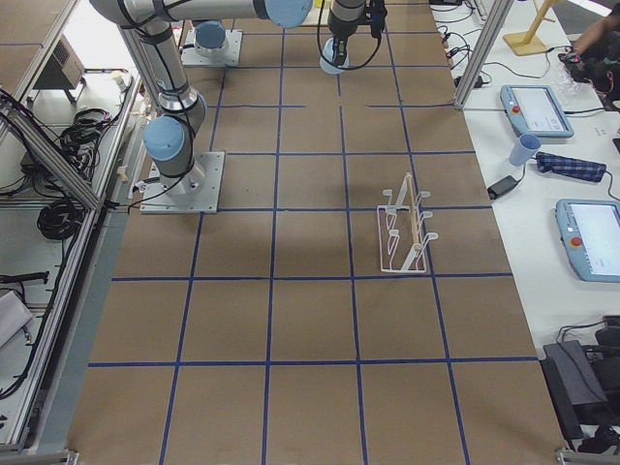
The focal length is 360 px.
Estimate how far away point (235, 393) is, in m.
0.912
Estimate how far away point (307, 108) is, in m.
1.414
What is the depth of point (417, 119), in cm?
138.8
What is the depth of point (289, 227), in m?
1.149
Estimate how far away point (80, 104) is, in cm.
236.7
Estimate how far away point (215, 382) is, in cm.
92.7
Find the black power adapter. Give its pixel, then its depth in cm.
(509, 183), 130.2 cm
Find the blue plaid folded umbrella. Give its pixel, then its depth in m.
(566, 166), 1.310 m
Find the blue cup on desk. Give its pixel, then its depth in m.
(526, 145), 1.308 m
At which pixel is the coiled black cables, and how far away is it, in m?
(59, 219), 1.994 m
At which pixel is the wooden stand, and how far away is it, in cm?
(528, 42), 170.6 cm
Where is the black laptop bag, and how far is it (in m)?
(579, 397), 0.894 m
